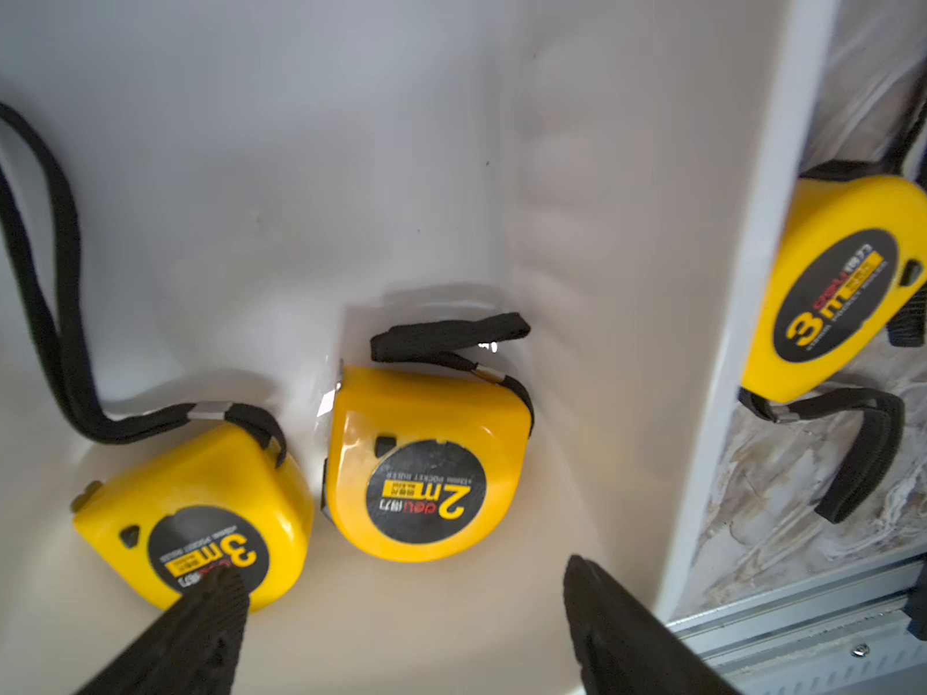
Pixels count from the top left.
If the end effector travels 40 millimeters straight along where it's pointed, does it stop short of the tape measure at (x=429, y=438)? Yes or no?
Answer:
No
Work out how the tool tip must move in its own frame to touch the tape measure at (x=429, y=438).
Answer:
Right: 6 millimeters; up: 23 millimeters; forward: 24 millimeters
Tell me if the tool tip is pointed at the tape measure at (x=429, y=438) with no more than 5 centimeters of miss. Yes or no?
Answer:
Yes
